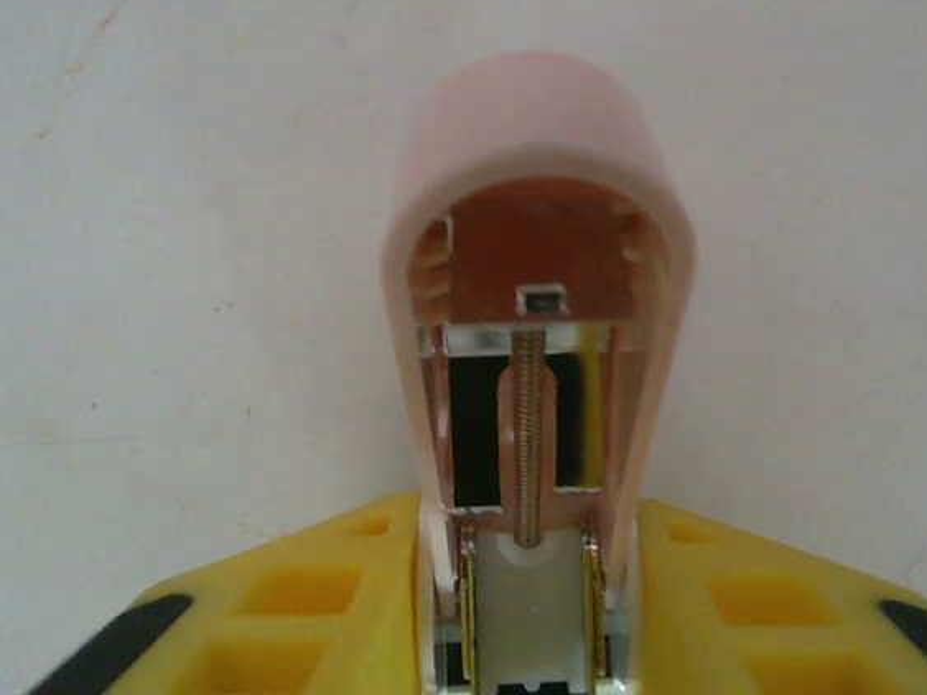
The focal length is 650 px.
Input: How far from the tips of my gripper is the stapler at (531,251)? Round it.
Output: 5 centimeters
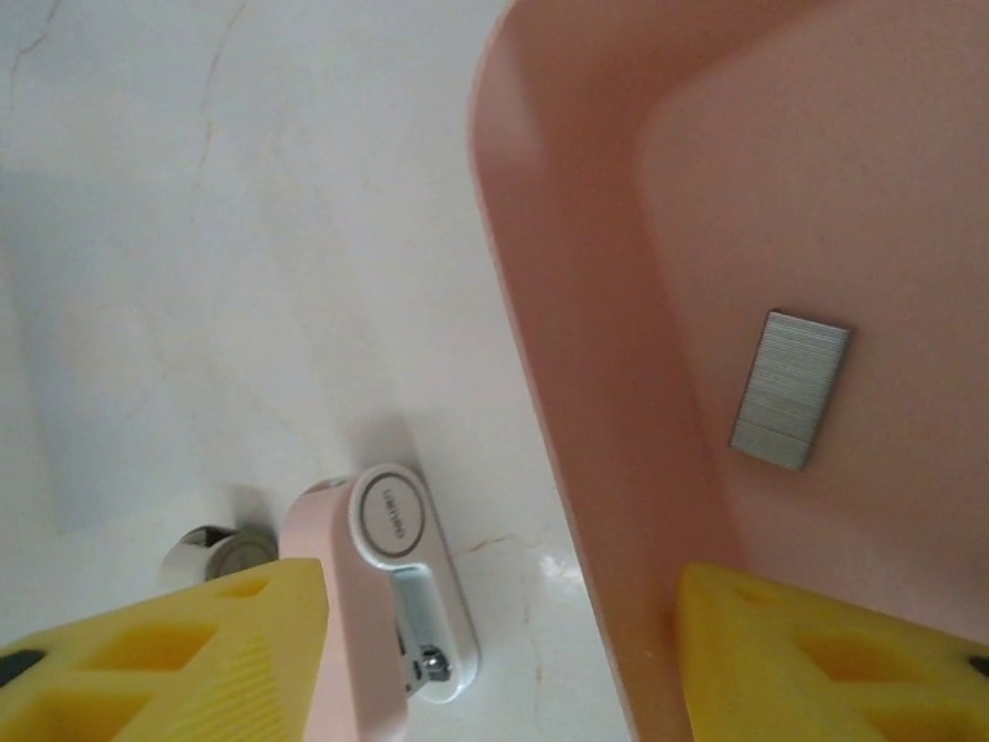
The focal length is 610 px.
Input: How far from the tips of my gripper is the staples? Round it.
Output: 6 centimeters
